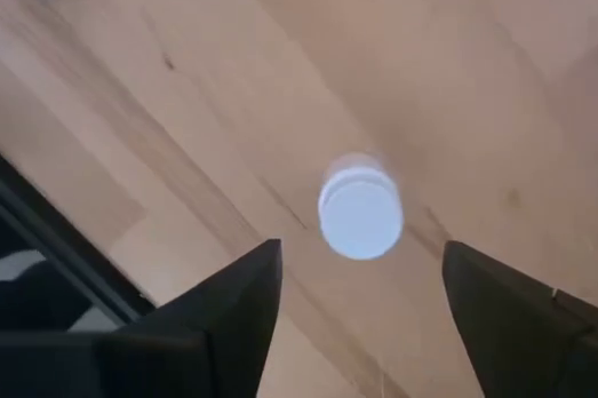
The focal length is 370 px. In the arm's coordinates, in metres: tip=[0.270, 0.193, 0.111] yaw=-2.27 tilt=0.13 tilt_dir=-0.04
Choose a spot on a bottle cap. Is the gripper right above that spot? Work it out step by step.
Bottle cap: at (360, 215)
Where the gripper would land: (362, 205)
Offset right in the picture ≈ -0.001 m
Offset up in the picture ≈ -0.005 m
Picture right, in the arm's axes = (cos(yaw), sin(yaw)) = (cos(-2.27), sin(-2.27)) = (-0.644, -0.765)
Picture up, in the arm's axes = (-sin(yaw), cos(yaw)) = (0.765, -0.644)
Move = offset right * picture right + offset up * picture up = -0.001 * (-0.644, -0.765) + (-0.005) * (0.765, -0.644) = (-0.003, 0.004) m
Goal = tip + move = (0.270, 0.193) + (-0.003, 0.004) = (0.267, 0.197) m
Length of the move = sqrt((-0.003)^2 + 0.004^2) = 0.005 m
Lined up (within 0.02 m)? 0.005 < 0.02, so yes
